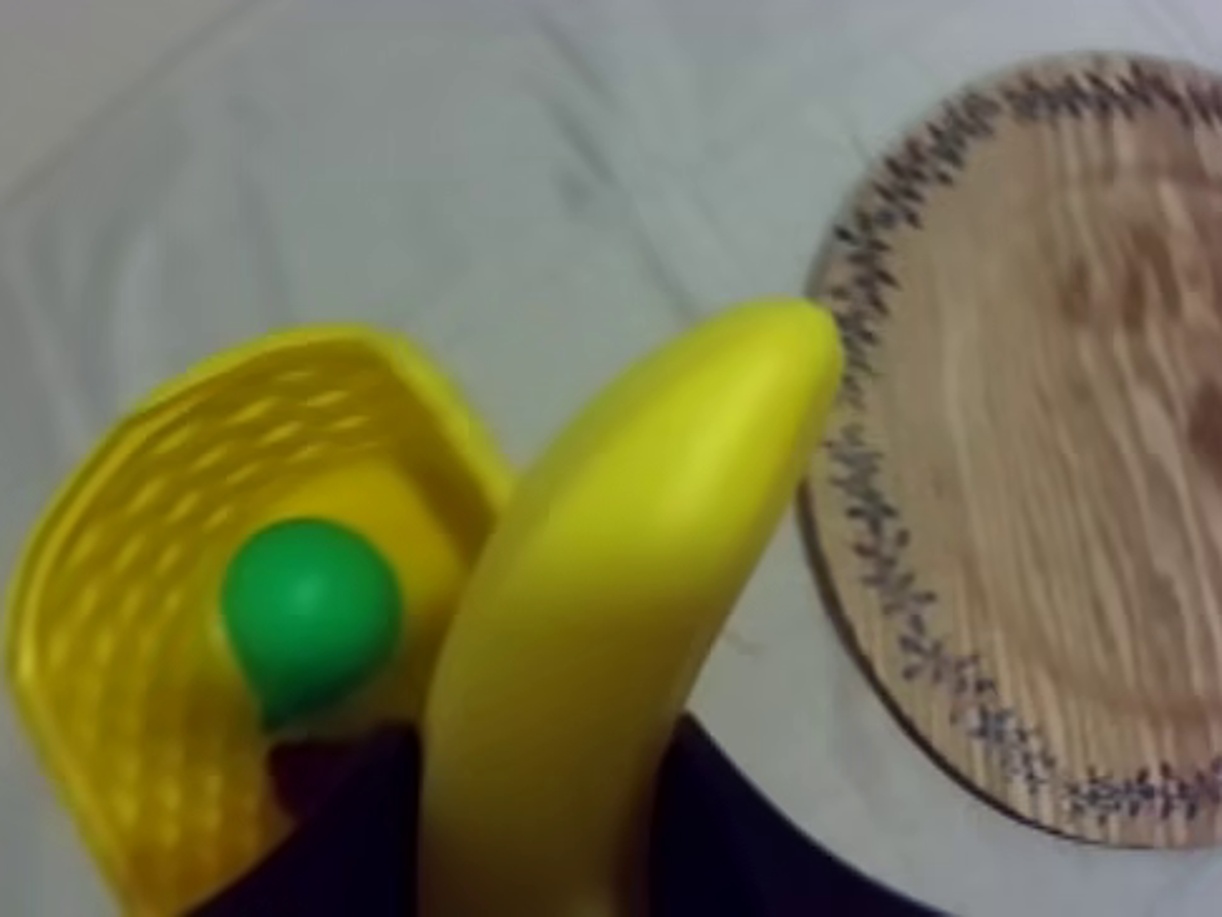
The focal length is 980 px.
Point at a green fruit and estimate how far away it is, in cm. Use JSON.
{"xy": [311, 610], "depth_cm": 32.7}
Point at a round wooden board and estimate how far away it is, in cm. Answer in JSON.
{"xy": [1137, 452], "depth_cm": 31.9}
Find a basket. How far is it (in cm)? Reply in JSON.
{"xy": [142, 651], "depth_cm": 33.4}
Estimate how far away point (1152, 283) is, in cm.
32.5
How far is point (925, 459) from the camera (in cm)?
33.6
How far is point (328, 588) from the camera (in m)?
0.33
